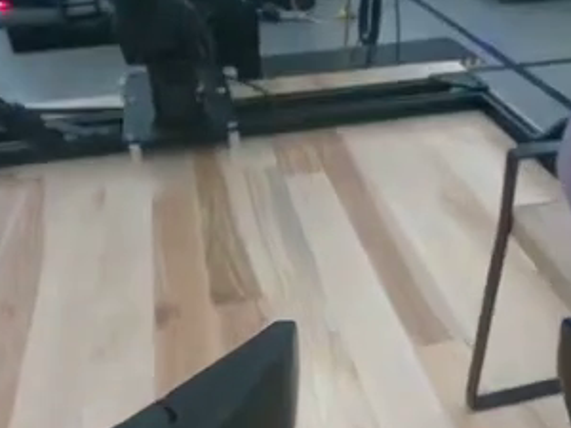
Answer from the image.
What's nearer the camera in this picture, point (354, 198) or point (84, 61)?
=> point (354, 198)
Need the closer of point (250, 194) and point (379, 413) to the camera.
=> point (379, 413)
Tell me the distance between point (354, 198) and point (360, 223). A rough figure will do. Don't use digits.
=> four centimetres
